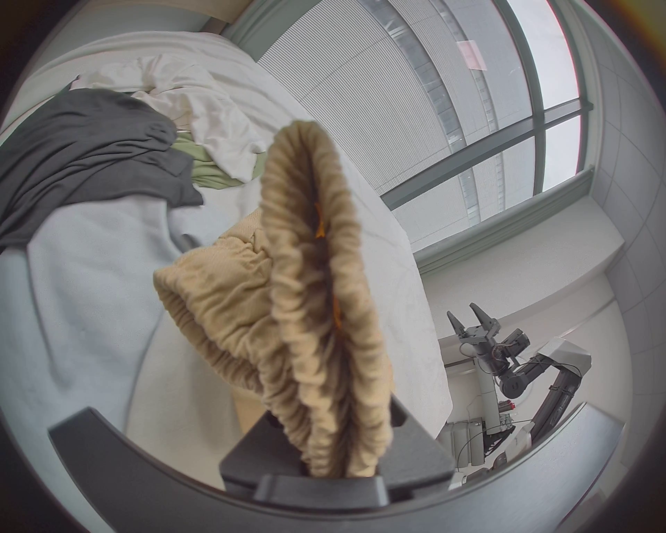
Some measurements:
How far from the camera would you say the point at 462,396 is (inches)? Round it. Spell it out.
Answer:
Sixty-seven inches.
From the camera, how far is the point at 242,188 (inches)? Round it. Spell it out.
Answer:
Ten inches.
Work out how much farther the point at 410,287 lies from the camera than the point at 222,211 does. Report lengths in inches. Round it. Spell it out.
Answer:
Twenty-five inches.
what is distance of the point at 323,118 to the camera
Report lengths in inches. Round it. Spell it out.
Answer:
Thirty-six inches.
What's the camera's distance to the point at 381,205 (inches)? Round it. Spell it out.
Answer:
Forty-five inches.
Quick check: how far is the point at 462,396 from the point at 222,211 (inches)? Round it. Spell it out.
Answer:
One hundred eighteen inches.
